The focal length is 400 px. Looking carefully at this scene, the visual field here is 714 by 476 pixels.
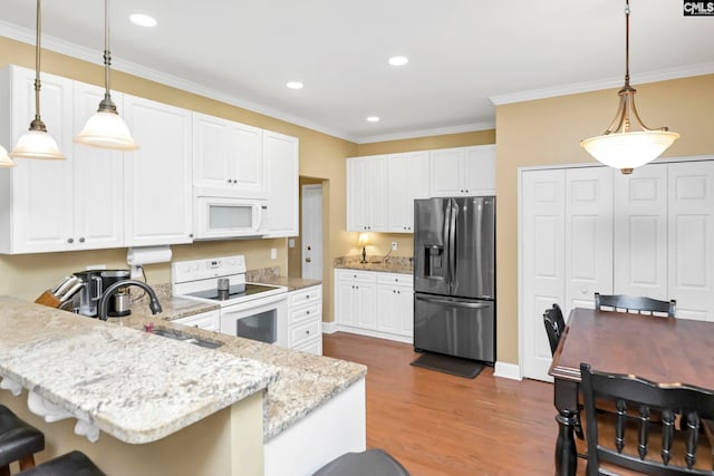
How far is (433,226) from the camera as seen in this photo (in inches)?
176

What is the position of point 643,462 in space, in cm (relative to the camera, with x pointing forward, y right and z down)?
(144, 104, 82)

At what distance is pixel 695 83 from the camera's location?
3.13m

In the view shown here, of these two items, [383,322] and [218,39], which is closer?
[218,39]

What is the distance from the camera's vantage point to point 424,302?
453cm

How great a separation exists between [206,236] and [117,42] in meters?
1.47

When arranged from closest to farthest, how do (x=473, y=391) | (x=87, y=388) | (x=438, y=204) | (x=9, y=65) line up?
(x=87, y=388) < (x=9, y=65) < (x=473, y=391) < (x=438, y=204)

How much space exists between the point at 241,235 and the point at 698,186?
3.77m

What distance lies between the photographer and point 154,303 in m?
1.76

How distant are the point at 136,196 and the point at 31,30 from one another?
1153 millimetres

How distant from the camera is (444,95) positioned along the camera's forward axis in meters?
3.81

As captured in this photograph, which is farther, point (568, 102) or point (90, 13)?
point (568, 102)

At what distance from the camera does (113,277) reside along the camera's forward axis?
256 cm

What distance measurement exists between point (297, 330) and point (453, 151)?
2756 mm

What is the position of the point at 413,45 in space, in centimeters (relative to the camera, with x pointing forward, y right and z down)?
(272, 39, -133)

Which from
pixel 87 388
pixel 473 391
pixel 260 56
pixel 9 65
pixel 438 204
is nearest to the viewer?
pixel 87 388

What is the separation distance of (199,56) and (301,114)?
5.53 ft

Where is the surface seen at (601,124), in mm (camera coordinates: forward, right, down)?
(3445, 2133, -991)

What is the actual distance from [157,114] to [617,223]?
3805 millimetres

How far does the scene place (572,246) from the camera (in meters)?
3.56

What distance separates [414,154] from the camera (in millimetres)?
5031

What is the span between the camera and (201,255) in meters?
3.61
